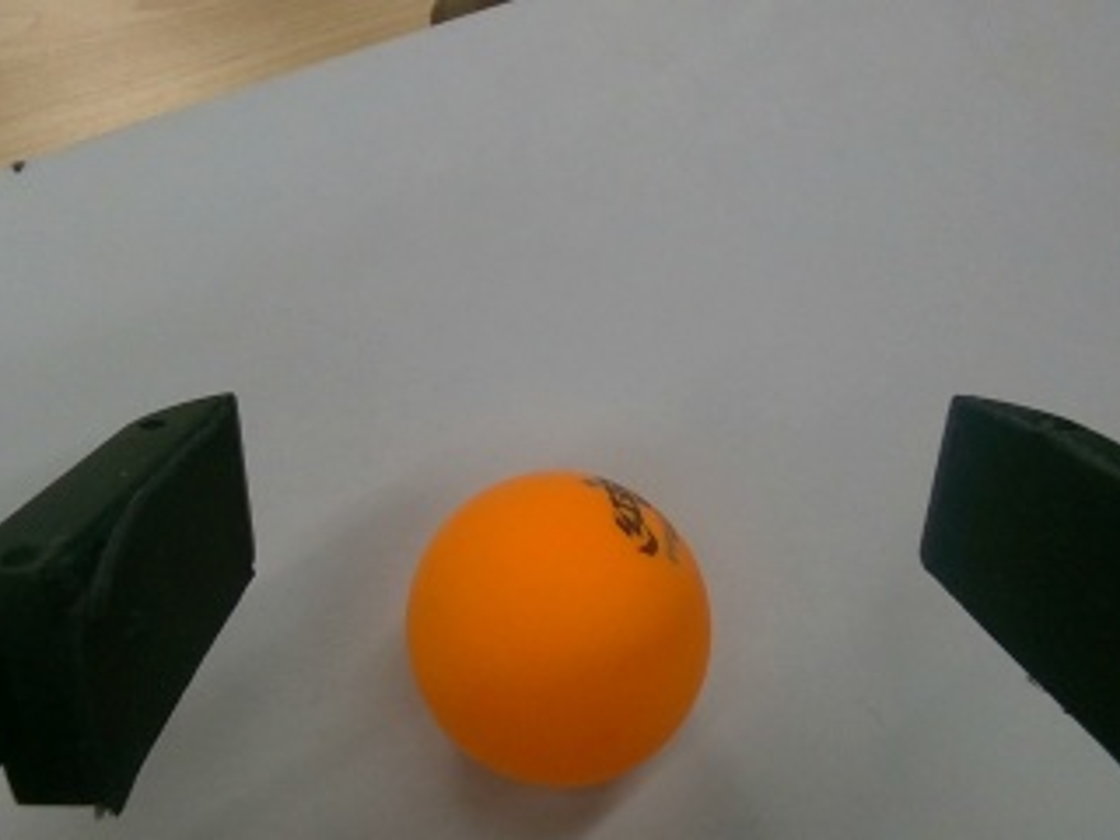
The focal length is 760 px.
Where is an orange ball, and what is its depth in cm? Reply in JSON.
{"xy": [558, 628], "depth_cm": 8.9}
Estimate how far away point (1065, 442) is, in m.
0.079
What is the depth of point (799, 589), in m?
0.133
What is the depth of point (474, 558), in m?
0.094
